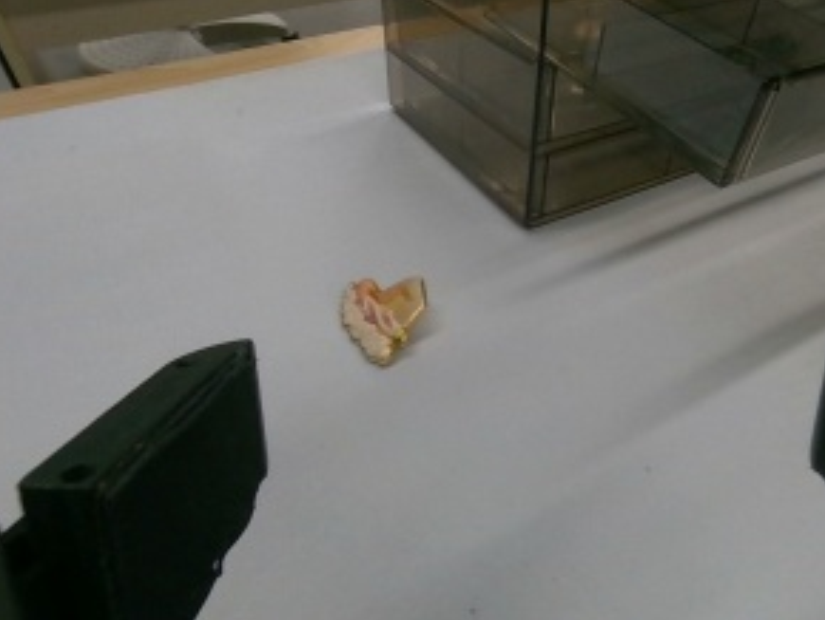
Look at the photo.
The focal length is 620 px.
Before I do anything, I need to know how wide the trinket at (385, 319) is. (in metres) About 0.026 metres, judging by the image.
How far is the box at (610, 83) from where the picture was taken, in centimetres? The camera is 20.0 centimetres from the box at (610, 83).
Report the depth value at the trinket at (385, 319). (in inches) 8.4 inches.
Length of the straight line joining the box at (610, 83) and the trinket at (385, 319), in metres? Close to 0.108 metres.
